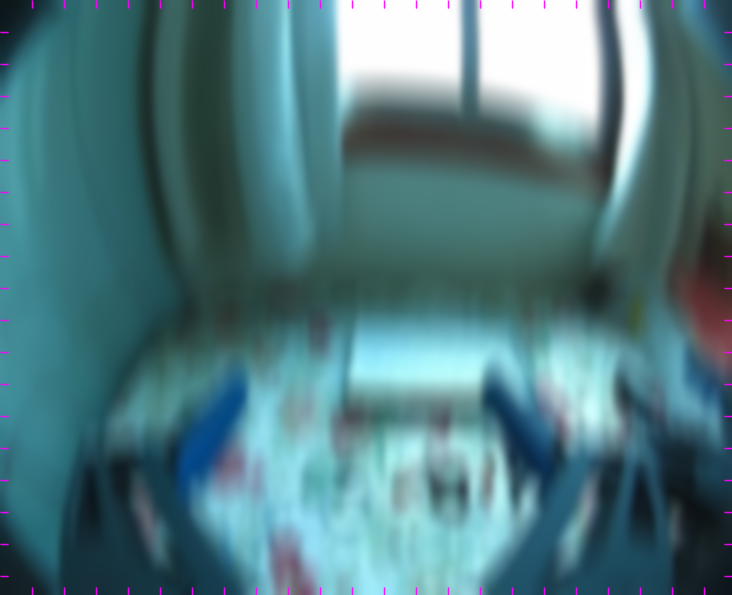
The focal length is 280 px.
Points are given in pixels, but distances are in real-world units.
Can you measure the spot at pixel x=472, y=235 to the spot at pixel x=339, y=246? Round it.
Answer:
~36 cm
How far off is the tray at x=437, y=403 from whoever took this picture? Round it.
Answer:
~41 cm
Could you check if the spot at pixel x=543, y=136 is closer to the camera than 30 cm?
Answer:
No
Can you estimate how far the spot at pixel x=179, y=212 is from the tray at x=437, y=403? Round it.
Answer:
~66 cm
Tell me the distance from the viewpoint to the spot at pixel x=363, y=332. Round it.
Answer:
~58 cm
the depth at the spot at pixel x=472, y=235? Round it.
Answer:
~70 cm
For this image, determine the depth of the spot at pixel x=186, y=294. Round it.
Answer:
~77 cm
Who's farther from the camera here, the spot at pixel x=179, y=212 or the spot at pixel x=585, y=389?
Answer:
The spot at pixel x=179, y=212
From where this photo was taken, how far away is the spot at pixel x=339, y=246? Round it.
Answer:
~73 cm
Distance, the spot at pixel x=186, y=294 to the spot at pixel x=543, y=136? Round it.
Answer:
~120 cm
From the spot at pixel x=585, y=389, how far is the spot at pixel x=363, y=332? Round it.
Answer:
~49 cm
